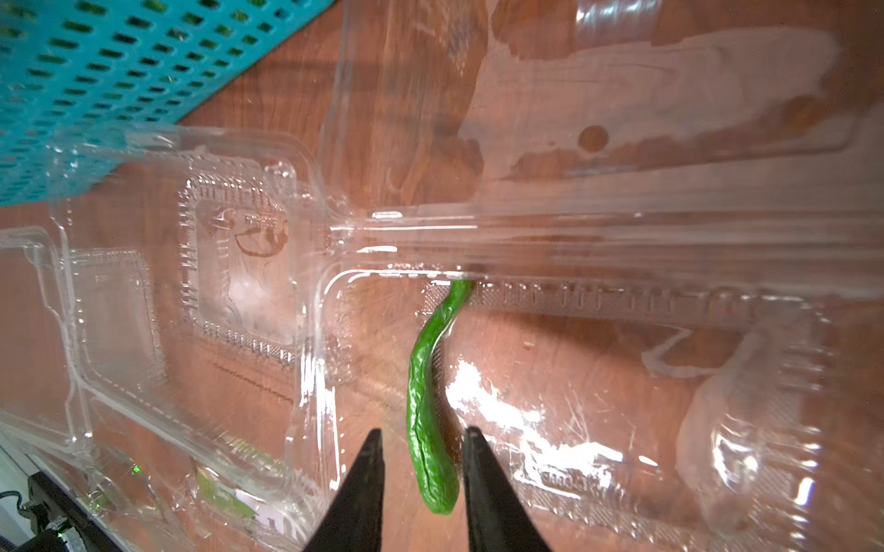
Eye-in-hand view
Prompt: From the jaws, how far left or right is the lone pepper @ (421,397) in mm? A rough figure will do.
Response: 6 left

Prompt: What's the depth of the lone pepper @ (421,397) in this frame in mm? A rough figure will do. Leave out the unit.
Response: 143

